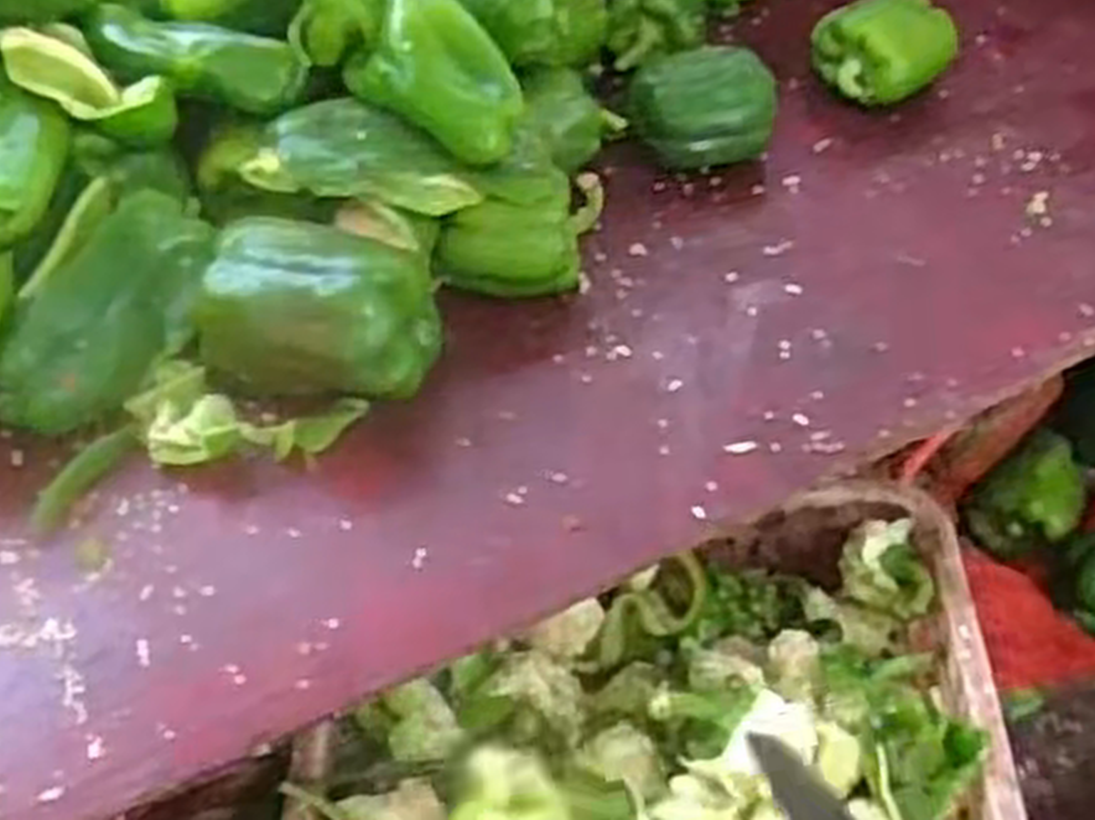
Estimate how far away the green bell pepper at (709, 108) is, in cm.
86.3
